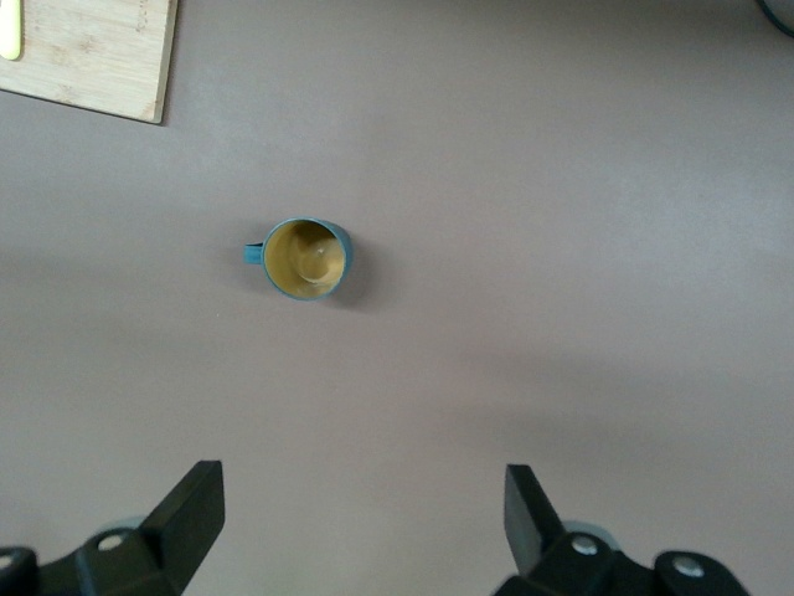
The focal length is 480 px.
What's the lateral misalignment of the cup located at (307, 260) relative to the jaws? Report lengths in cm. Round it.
9 centimetres to the left
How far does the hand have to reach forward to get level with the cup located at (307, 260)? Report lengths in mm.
403 millimetres
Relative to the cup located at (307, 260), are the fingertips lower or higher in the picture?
lower
